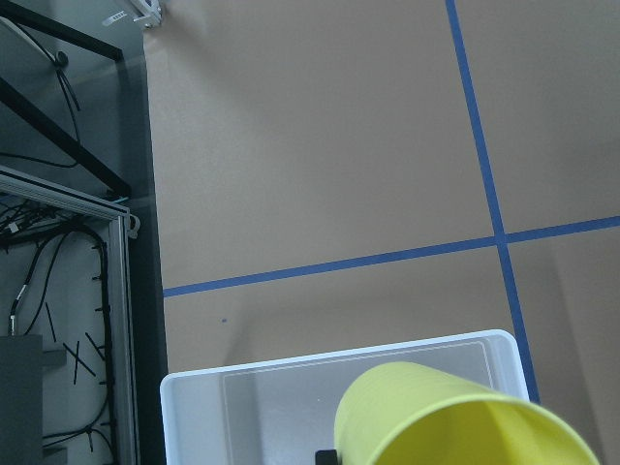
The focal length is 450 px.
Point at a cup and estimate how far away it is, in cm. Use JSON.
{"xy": [455, 426], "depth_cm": 20.0}
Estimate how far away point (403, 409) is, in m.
0.15
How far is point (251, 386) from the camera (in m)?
0.51
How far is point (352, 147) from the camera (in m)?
0.52
